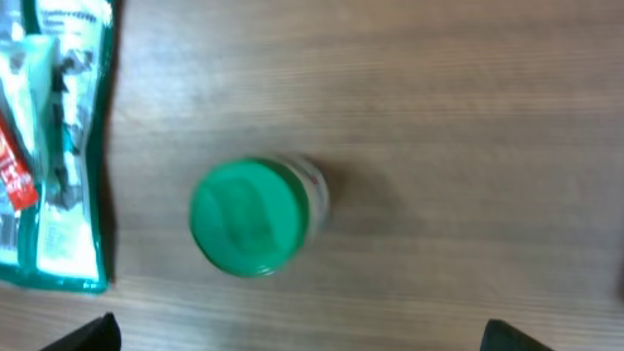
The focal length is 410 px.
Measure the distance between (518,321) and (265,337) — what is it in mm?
182

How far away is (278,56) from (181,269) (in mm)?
185

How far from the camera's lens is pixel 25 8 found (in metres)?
0.323

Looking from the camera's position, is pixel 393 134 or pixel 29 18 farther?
pixel 29 18

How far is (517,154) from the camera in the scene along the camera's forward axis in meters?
0.265

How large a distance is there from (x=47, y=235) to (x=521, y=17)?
1.284ft

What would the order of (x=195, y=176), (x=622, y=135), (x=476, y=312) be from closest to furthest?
(x=622, y=135), (x=476, y=312), (x=195, y=176)

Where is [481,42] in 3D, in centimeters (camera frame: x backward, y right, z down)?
(-26.3, 10.7, -8.4)

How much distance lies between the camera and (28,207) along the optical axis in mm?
338

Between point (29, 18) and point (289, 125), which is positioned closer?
point (289, 125)

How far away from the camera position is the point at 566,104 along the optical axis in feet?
0.839

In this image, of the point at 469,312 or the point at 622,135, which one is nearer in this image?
the point at 622,135

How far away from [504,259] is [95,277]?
0.316m

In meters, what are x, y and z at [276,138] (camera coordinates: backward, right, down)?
(-0.300, -0.026, -0.027)

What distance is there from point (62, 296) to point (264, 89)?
264 millimetres

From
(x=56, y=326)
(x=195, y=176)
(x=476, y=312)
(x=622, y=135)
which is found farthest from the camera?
(x=56, y=326)

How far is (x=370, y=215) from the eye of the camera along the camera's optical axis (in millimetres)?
289

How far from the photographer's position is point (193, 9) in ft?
1.001

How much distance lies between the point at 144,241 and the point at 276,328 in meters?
0.130

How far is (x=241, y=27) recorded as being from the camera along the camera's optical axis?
0.977 feet

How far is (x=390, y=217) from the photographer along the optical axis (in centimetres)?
28.6

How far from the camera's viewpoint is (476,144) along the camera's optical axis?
10.61 inches

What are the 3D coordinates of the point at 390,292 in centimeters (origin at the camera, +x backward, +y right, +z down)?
(-29.1, 5.6, 8.3)
